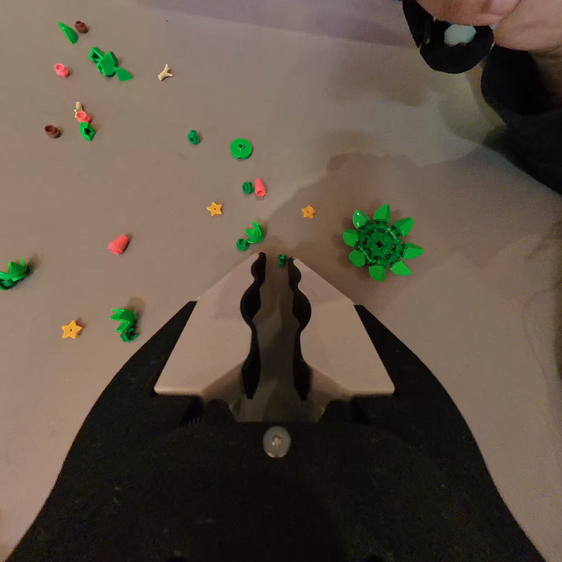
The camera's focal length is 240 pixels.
The estimated depth of the spot at pixel <189, 94> from the camera is 18 centimeters.
The straight-line distance between the spot at pixel <438, 51> and the spot at pixel <189, 94> is 17 centimeters.
Relative to the spot at pixel <49, 471>, the spot at pixel <234, 3> is further back by 9 centimeters.
